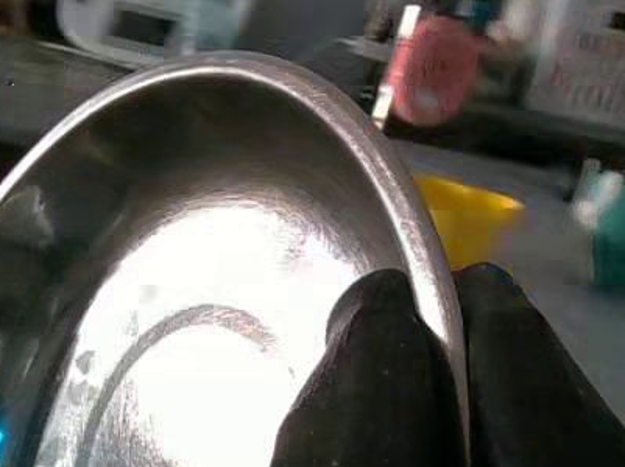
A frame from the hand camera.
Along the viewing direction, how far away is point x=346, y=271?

0.126 metres.

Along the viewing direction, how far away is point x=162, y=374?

0.156 metres.

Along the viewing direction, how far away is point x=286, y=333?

0.135 metres.

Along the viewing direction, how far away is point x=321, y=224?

0.133 metres.

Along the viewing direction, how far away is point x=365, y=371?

0.067 metres.

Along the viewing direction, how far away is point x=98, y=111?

0.154 metres.

